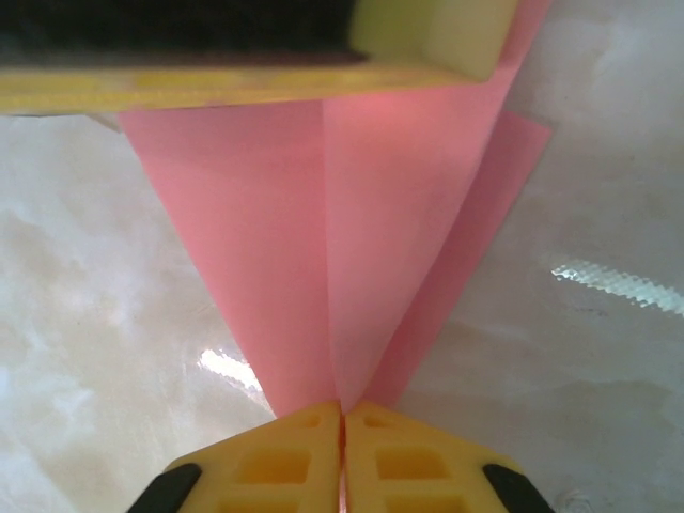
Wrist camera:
Query: Would you say the spot at pixel (494,431) sits under 5 inches away from the camera? Answer yes or no.
Result: yes
Query: Give me the depth of the spot at pixel (493,300). Use a full sentence.
Result: The spot at pixel (493,300) appears at a camera distance of 3 inches.
Query: Find the distance between the spot at pixel (615,407) and the spot at pixel (252,399). Use a full sentence.
Result: A string stretched from the spot at pixel (615,407) to the spot at pixel (252,399) would measure 3 inches.
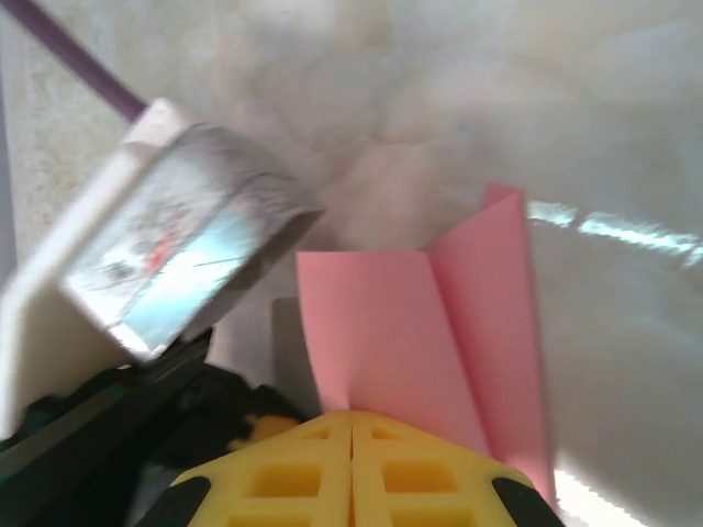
Query: Would you say the spot at pixel (124,266) sits under 6 inches away from the camera? Answer yes or no.
Result: yes
Query: Give me the depth of the spot at pixel (578,228). Use a full sentence.
Result: The spot at pixel (578,228) appears at a camera distance of 3 inches.
Query: Find the distance between the spot at pixel (96,485) and the spot at pixel (423,301). Use a full sentence.
Result: A string stretched from the spot at pixel (96,485) to the spot at pixel (423,301) would measure 3 inches.
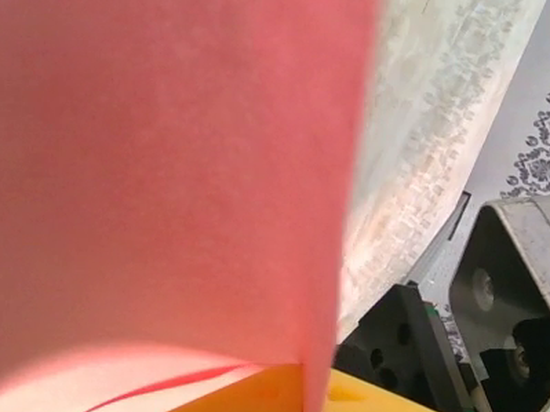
Query: Would you say the spot at pixel (518,42) sits under 40 inches away from the camera? Answer yes or no.
Result: yes
Query: Give me the depth of the spot at pixel (386,172). Use a full sentence.
Result: The spot at pixel (386,172) appears at a camera distance of 11 inches.
Query: Find the distance between the spot at pixel (397,254) and the spot at pixel (518,42). Use a full sentence.
Result: A string stretched from the spot at pixel (397,254) to the spot at pixel (518,42) would measure 9 inches.
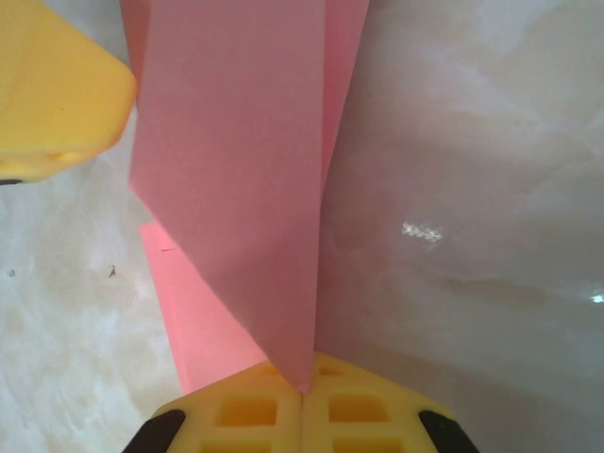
Query: Would you say the spot at pixel (383,81) sits under 2.2 inches away from the camera? Answer yes or no.
Result: no
Query: Give me the depth of the spot at pixel (102,345). Use a full sentence.
Result: The spot at pixel (102,345) appears at a camera distance of 6 inches.
Query: Find the distance between the spot at pixel (102,345) and the spot at pixel (286,385). Use a full sentence.
Result: A string stretched from the spot at pixel (102,345) to the spot at pixel (286,385) would measure 4 inches.
